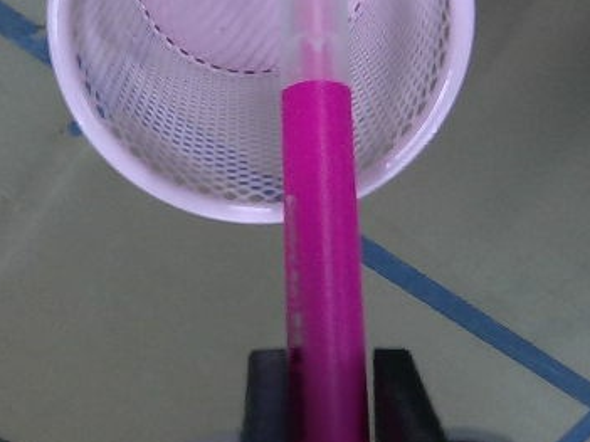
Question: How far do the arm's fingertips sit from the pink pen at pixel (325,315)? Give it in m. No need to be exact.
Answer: The pink pen at pixel (325,315) is 0.02 m away.

